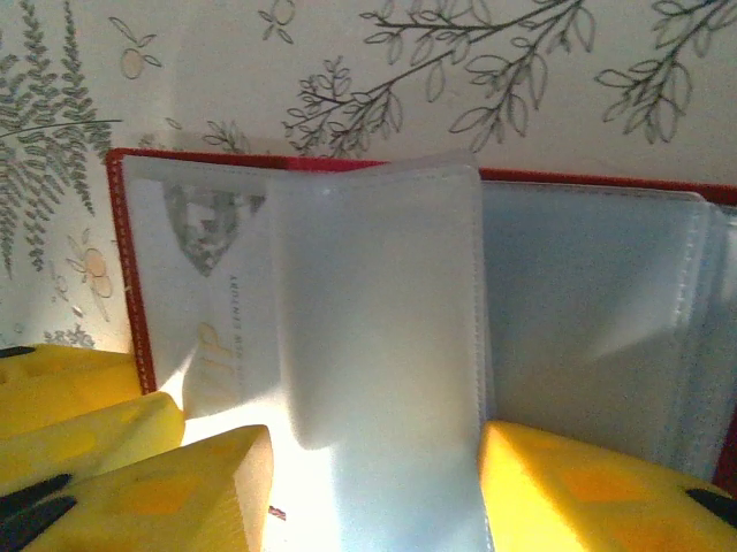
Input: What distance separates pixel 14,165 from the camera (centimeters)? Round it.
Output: Somewhere near 16 centimeters.
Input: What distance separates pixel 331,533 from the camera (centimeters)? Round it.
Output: Somewhere near 11 centimeters.
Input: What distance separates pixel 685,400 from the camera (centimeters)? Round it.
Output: Somewhere near 7 centimeters.
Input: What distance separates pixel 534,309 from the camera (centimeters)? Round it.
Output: Somewhere near 8 centimeters.
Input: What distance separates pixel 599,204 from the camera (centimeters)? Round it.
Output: Somewhere near 7 centimeters.
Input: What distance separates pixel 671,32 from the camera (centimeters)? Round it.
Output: Somewhere near 7 centimeters.
